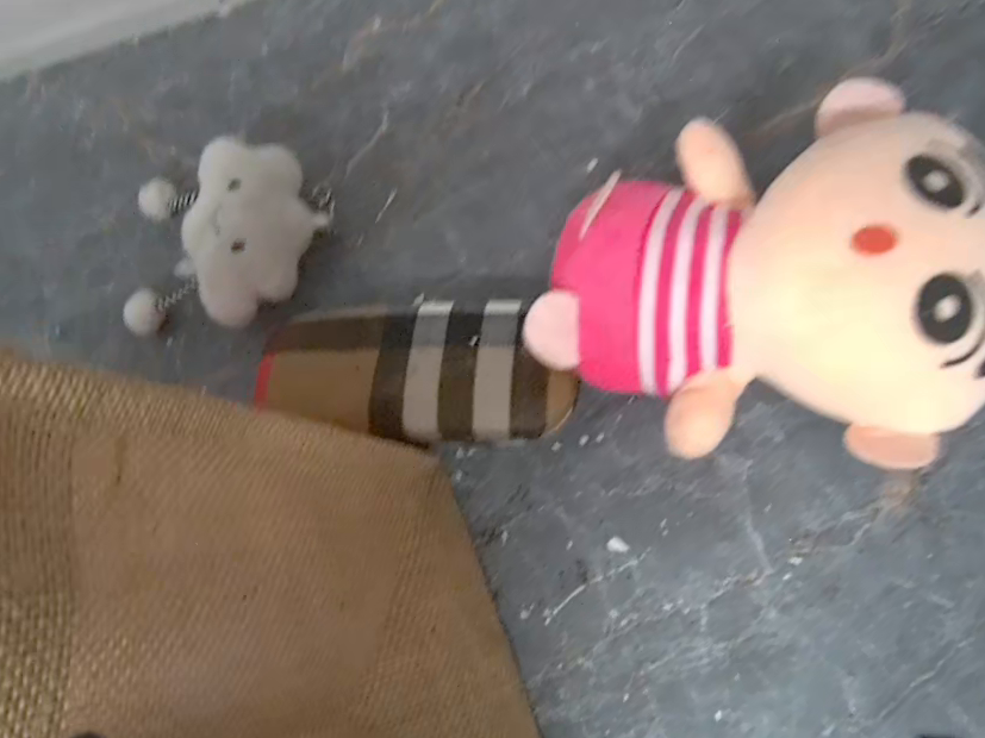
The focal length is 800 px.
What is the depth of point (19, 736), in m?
0.143
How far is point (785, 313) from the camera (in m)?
0.288
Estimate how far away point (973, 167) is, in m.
0.286
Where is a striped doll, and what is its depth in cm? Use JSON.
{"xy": [784, 280], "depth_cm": 28.8}
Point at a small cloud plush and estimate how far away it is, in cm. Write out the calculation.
Position in the image: (239, 232)
Edges: (200, 157), (287, 296)
Apparent size = sqrt((287 - 200)^2 + (296 - 157)^2) = 164 px
Real size: about 8.4 cm
Depth = focal length * real size / apparent size = 800 * 8.4 / 164 = 41.0 cm
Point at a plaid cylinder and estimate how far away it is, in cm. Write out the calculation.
Position in the image: (424, 371)
Edges: (415, 305), (418, 443)
Apparent size = sqrt((418 - 415)^2 + (443 - 305)^2) = 138 px
Real size: about 6.0 cm
Depth = focal length * real size / apparent size = 800 * 6.0 / 138 = 34.8 cm
